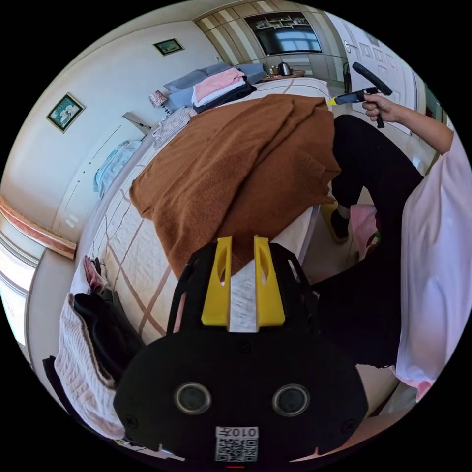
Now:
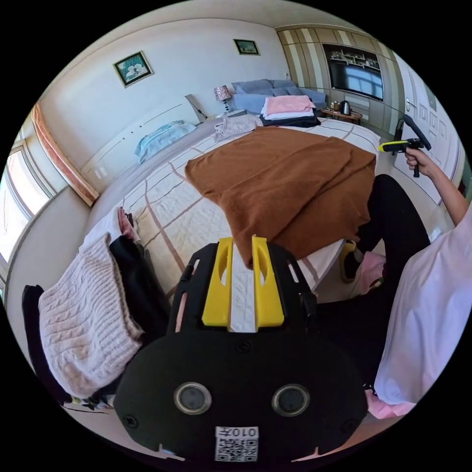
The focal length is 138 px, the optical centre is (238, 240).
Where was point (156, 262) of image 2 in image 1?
[123, 302]
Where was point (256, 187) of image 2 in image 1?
[184, 185]
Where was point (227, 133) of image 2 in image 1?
[164, 137]
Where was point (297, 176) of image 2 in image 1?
[225, 152]
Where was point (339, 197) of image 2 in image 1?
[288, 156]
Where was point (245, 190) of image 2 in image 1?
[174, 194]
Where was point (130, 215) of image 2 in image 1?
[96, 259]
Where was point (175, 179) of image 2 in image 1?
[124, 205]
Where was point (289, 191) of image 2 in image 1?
[217, 175]
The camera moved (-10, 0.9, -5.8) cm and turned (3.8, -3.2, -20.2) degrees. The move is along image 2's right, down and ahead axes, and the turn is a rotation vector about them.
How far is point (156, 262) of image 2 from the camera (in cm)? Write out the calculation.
Same point in image 1: (123, 302)
Lens distortion: too large to triangulate
Depth by eye ≈ 32.2 cm
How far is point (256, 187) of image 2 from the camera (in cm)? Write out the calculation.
Same point in image 1: (184, 185)
Lens distortion: too large to triangulate
Depth by eye ≈ 33.3 cm
